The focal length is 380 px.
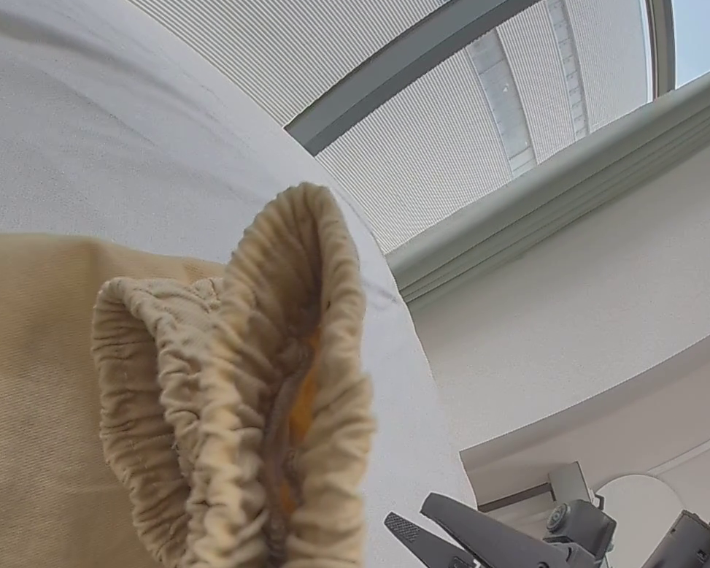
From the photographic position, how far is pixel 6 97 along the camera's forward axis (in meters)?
0.23

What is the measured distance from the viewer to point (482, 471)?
7.295 feet

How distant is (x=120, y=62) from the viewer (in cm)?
45.5

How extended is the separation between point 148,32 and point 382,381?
2.741 feet

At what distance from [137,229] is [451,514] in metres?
0.31

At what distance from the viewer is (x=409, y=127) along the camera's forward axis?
1.42 metres

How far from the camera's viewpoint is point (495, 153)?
5.313 ft

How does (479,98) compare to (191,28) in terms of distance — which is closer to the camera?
(191,28)

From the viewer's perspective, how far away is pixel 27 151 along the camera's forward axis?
0.731ft

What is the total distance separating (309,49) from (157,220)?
111.1 cm

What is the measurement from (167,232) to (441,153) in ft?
4.61

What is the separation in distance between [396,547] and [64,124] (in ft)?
1.90

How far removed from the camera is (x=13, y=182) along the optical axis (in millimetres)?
197

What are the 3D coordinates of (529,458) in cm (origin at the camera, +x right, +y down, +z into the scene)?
(111.7, 98.0, 215.5)

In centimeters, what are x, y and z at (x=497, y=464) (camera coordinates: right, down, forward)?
(93.9, 105.4, 220.8)

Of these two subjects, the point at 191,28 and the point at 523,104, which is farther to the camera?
the point at 523,104

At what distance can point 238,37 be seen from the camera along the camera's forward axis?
1058 mm

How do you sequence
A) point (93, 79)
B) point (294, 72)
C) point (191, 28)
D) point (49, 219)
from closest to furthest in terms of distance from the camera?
point (49, 219) → point (93, 79) → point (191, 28) → point (294, 72)

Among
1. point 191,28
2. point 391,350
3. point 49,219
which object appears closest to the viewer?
point 49,219

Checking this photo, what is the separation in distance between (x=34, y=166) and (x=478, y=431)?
6.268 feet

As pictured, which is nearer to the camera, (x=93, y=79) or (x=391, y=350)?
(x=93, y=79)

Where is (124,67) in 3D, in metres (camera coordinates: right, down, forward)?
(-0.300, -0.333, 0.455)

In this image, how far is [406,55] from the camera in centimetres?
121.9
